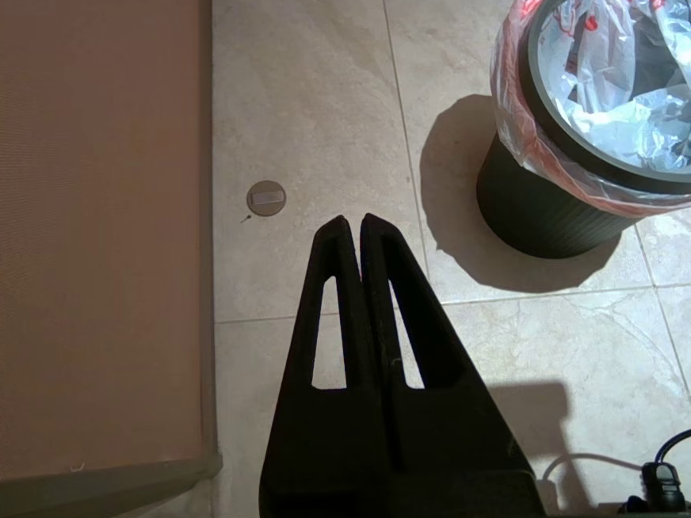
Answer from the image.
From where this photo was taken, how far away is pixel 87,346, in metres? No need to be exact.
0.36 m or so.
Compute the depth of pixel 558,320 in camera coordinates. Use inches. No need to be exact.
Somewhere near 28 in.
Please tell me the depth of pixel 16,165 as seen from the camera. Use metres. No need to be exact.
0.29 m, roughly.
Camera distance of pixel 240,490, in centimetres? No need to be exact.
Close to 63 cm.
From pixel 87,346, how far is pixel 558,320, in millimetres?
approx 584 mm
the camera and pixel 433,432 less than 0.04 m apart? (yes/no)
No.
